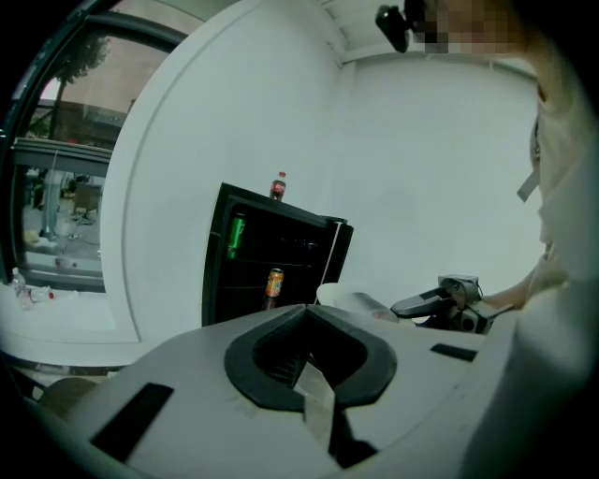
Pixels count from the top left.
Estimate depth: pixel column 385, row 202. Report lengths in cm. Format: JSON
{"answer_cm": 69.5}
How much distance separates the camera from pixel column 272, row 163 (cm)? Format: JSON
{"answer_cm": 65.4}
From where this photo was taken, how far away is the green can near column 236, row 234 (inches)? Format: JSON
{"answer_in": 16.1}
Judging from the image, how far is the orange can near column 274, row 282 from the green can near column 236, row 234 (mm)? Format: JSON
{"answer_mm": 259}
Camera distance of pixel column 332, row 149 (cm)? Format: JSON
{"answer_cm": 89.7}
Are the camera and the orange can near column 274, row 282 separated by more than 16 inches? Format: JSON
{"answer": true}
